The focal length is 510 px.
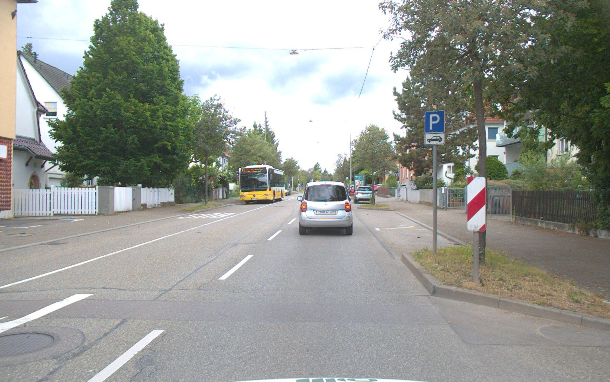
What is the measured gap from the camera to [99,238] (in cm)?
1509

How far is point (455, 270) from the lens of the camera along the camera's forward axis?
7.73m

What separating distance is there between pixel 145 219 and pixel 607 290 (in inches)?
754

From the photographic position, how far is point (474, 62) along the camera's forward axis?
8006 millimetres

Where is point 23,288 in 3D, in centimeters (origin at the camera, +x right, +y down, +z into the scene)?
(-438, 147, 786)

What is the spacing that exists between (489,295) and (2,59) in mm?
21462

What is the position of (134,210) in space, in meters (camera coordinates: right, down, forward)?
(-9.40, 1.16, 27.41)

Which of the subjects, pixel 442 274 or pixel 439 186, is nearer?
pixel 442 274

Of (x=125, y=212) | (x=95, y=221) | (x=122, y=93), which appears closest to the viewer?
(x=95, y=221)

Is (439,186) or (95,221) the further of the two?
(439,186)

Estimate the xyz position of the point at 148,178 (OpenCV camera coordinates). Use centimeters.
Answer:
(-992, -56, 3151)

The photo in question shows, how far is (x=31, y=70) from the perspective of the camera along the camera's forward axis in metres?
41.9

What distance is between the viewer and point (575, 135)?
1369 cm

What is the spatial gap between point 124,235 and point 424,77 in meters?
11.1

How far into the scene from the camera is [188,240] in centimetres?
1407

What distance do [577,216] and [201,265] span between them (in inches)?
423

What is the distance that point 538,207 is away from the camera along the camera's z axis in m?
17.3

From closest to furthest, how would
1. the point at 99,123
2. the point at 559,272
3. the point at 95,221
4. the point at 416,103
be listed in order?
the point at 559,272 < the point at 95,221 < the point at 99,123 < the point at 416,103

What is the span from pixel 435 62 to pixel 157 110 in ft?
74.0

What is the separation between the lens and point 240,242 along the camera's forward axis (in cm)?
1358

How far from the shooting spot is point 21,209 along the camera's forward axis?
24.5 metres

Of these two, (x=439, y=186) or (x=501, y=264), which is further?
(x=439, y=186)

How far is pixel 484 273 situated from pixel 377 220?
13.8 m
